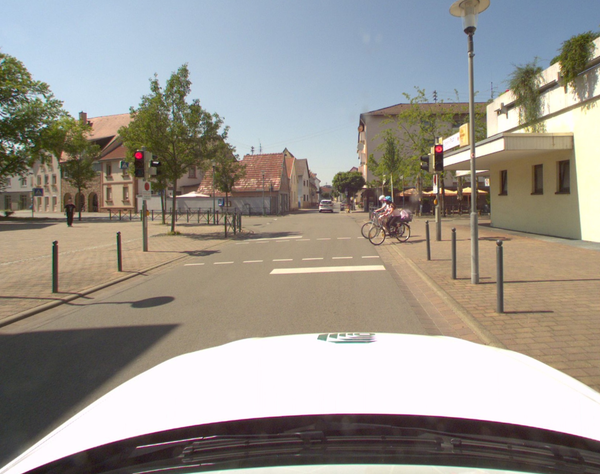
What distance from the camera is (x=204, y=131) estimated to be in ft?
59.1

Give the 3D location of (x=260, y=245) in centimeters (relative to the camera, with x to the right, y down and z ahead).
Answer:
(-126, 26, 1217)

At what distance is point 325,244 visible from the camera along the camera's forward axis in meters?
11.7

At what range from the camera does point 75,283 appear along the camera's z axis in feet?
24.7

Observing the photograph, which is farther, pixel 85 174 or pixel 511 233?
pixel 85 174

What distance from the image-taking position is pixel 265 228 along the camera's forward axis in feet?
72.6

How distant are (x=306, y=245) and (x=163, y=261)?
4077 millimetres

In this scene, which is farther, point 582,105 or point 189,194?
point 189,194

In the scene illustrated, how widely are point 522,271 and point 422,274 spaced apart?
1761mm

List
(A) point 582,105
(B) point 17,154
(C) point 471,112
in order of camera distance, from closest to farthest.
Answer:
(C) point 471,112 → (A) point 582,105 → (B) point 17,154

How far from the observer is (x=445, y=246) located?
9.46 meters

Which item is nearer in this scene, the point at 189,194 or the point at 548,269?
the point at 548,269

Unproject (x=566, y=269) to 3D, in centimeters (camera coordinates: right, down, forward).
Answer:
(487, 59, 602)

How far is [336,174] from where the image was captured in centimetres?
4284

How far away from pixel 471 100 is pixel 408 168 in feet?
55.3

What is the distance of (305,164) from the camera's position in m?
66.2

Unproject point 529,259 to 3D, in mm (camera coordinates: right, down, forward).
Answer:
(4846, 471, 7030)

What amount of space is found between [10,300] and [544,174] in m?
13.6

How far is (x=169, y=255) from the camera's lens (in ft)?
35.9

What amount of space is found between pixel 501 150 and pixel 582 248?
3383mm

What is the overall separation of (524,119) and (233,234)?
13.3m

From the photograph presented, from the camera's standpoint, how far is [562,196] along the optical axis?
988 centimetres

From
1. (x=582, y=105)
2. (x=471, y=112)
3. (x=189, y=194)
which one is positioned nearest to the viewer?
(x=471, y=112)
